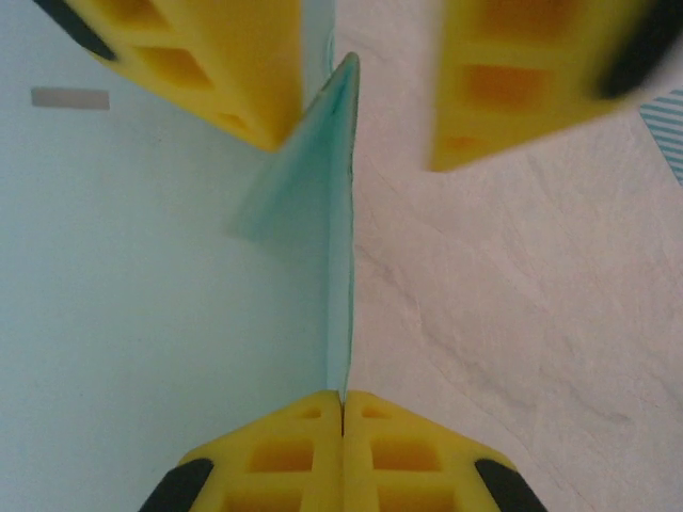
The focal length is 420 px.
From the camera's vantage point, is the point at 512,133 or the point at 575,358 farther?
the point at 575,358

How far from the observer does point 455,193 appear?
24.2 cm

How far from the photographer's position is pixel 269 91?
0.079m

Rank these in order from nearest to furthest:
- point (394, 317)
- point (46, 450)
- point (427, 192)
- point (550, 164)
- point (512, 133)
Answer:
point (512, 133) → point (46, 450) → point (394, 317) → point (427, 192) → point (550, 164)

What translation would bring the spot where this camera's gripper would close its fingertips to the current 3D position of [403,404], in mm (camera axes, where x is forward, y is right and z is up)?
(103, 30, -34)

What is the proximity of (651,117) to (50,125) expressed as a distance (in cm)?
48.8

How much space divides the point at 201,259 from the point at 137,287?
2.4 cm

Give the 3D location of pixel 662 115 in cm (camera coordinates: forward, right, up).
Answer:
(39.7, 31.2, 13.6)

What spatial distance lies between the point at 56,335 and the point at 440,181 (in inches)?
7.66

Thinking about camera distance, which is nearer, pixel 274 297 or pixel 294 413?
pixel 294 413

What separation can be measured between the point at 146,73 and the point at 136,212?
92mm

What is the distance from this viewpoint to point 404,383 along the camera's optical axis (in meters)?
0.198

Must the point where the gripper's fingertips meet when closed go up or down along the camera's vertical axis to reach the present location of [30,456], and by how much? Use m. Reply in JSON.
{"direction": "down", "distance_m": 0.025}

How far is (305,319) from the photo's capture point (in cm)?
15.1

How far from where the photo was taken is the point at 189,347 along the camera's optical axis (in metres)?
0.146

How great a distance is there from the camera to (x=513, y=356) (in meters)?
0.238

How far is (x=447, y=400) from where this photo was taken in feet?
0.684

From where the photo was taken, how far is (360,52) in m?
0.229

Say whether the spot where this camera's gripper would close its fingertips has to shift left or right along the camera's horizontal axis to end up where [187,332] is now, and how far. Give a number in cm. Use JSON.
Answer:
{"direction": "left", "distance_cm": 5.4}

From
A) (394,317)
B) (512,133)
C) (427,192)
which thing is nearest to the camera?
(512,133)

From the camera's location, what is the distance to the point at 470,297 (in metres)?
0.231

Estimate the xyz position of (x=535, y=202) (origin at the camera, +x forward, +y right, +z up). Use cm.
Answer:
(27.8, 13.2, 3.7)

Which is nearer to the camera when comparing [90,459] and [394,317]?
[90,459]

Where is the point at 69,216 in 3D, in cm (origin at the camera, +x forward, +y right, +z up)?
(14.3, -9.1, 1.4)

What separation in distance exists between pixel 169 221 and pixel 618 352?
0.992 feet

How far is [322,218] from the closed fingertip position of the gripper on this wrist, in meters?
0.080

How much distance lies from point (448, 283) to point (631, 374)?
175 millimetres
